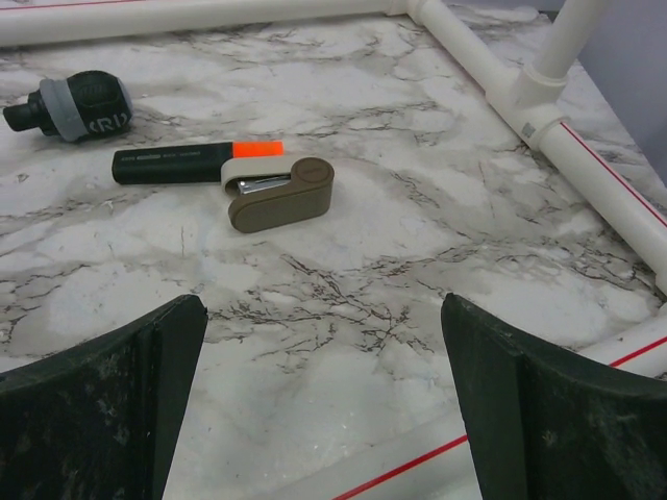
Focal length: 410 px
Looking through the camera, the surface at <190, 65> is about 33.1 centimeters away.
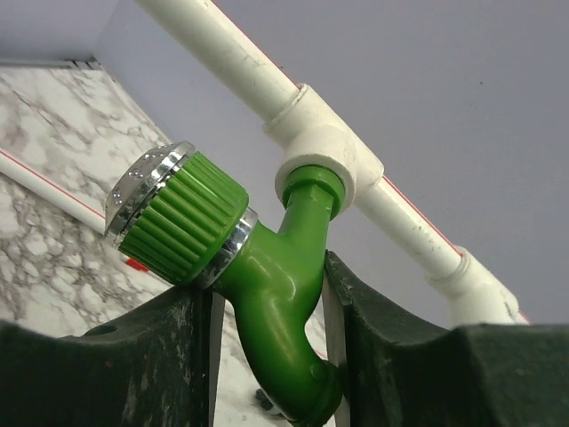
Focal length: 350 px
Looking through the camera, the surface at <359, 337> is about 7.3 centimeters away.
